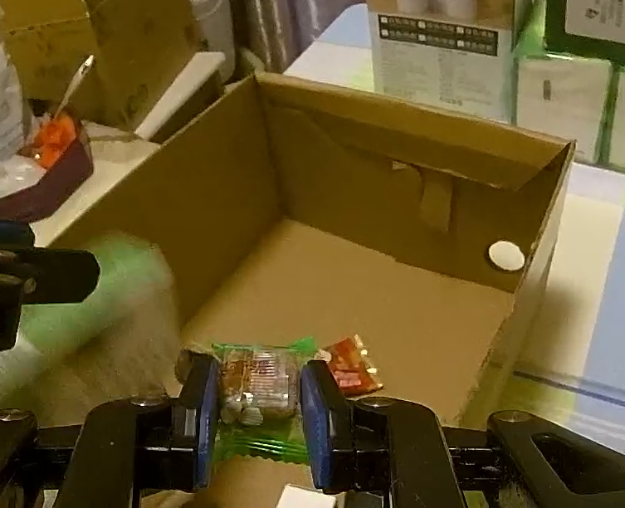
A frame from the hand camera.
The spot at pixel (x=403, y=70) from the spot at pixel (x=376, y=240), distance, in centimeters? That's roughly 20.1 cm.
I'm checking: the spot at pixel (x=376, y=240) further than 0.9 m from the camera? No.
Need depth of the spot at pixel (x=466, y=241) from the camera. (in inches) It's roughly 15.7 in from the lens.
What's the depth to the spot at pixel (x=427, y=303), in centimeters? The spot at pixel (x=427, y=303) sits about 41.2 cm away.
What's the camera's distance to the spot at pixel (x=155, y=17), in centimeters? 125.8 cm from the camera.
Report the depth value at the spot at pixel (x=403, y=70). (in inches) Estimated at 22.0 in.
